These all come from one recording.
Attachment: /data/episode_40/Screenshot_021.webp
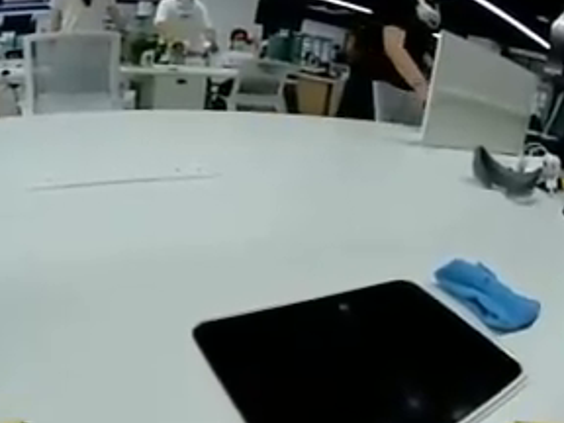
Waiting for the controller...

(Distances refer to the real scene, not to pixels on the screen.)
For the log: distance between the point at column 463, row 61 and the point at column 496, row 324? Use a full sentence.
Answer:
The point at column 463, row 61 and the point at column 496, row 324 sit about 1107 mm from each other.
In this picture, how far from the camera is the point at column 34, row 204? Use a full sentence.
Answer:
The distance between the lens and the point at column 34, row 204 is 468 mm.
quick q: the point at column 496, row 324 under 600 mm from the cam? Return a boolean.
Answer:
True
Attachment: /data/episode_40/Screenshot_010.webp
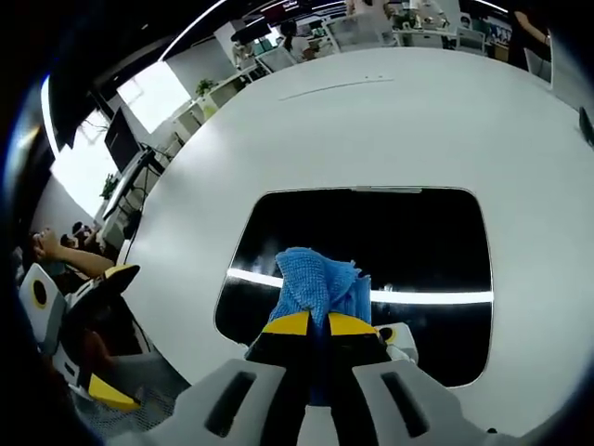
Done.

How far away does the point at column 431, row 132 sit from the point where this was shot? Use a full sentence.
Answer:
Measured from the camera, the point at column 431, row 132 is 191 mm away.
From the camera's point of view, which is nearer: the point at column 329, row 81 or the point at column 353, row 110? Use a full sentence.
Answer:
From the camera's viewpoint, the closer of the point at column 329, row 81 and the point at column 353, row 110 is the point at column 353, row 110.
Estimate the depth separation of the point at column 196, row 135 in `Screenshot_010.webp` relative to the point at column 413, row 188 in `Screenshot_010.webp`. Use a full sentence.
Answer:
The range offset of the point at column 196, row 135 in `Screenshot_010.webp` beyond the point at column 413, row 188 in `Screenshot_010.webp` is 494 mm.
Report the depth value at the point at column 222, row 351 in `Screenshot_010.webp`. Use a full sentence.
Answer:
The distance between the camera and the point at column 222, row 351 in `Screenshot_010.webp` comes out to 143 mm.
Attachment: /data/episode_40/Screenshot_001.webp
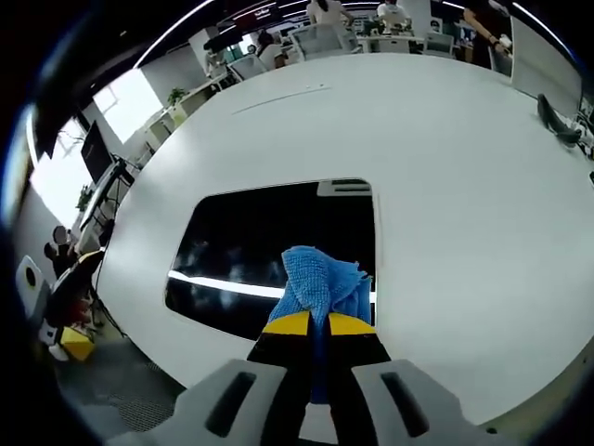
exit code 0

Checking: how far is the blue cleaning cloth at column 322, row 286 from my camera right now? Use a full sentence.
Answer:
The blue cleaning cloth at column 322, row 286 appears at a camera distance of 108 mm.
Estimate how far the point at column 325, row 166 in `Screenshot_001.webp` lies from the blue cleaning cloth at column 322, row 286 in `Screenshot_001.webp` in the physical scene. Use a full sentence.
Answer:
The direct distance between the blue cleaning cloth at column 322, row 286 in `Screenshot_001.webp` and the point at column 325, row 166 in `Screenshot_001.webp` works out to 154 mm.
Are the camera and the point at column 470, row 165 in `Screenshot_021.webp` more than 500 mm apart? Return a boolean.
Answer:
True
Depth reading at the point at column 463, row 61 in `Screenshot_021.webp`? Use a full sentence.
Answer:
The camera depth at the point at column 463, row 61 in `Screenshot_021.webp` is 1203 mm.
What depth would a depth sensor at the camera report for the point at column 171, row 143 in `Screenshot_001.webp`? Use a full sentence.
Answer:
The point at column 171, row 143 in `Screenshot_001.webp` has a depth from the camera of 576 mm.
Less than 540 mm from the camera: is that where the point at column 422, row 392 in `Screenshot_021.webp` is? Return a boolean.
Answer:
True
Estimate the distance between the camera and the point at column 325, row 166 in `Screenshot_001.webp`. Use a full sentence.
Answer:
Relative to the camera, the point at column 325, row 166 in `Screenshot_001.webp` sits at a depth of 220 mm.
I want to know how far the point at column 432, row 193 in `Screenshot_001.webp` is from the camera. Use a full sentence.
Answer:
The distance between the camera and the point at column 432, row 193 in `Screenshot_001.webp` comes out to 161 mm.
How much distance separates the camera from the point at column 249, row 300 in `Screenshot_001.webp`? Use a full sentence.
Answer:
The estimated depth of the point at column 249, row 300 in `Screenshot_001.webp` from the camera is 151 mm.
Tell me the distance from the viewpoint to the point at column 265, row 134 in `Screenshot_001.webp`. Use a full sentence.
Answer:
The camera sees the point at column 265, row 134 in `Screenshot_001.webp` at a depth of 315 mm.
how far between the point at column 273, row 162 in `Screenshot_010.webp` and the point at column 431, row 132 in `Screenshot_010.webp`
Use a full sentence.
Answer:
The real-world distance between the point at column 273, row 162 in `Screenshot_010.webp` and the point at column 431, row 132 in `Screenshot_010.webp` is approximately 222 mm.
